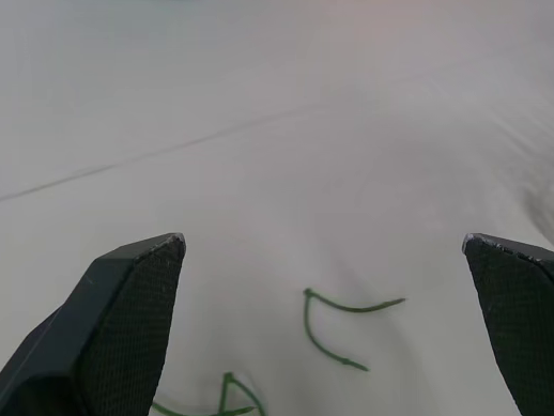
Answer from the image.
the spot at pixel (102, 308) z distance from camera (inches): 2.5
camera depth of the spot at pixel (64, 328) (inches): 2.4
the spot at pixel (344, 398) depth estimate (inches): 6.7
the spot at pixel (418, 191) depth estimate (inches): 9.9
